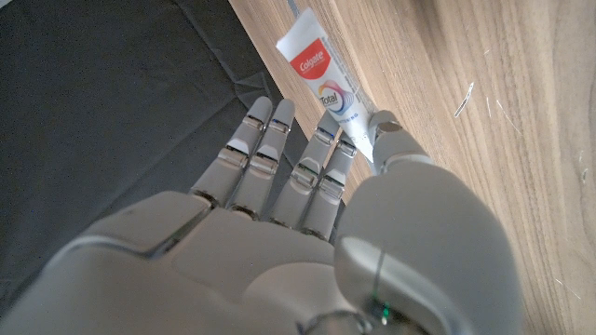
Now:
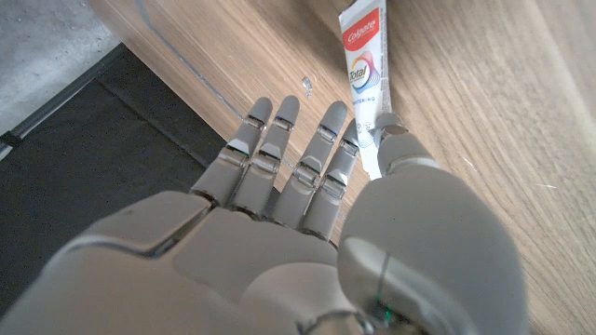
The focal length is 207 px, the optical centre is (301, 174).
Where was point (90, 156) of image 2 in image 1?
[111, 29]
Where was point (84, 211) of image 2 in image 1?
[99, 91]
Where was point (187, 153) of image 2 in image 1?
[217, 60]
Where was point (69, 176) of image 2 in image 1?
[86, 45]
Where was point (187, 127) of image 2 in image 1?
[222, 30]
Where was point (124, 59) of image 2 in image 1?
out of view
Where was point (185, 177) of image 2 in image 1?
[211, 87]
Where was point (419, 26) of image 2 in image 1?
out of view
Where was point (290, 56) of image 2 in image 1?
out of view
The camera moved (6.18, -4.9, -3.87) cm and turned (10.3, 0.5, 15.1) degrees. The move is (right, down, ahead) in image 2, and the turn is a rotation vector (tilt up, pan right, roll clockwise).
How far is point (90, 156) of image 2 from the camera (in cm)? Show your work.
In image 1: (111, 29)
Lens distortion: small, but non-square pixels can throw off triangulation
Depth ~ 52.7 cm
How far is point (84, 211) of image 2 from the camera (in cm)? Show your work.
In image 1: (99, 91)
Lens distortion: small, but non-square pixels can throw off triangulation
Depth ~ 51.5 cm
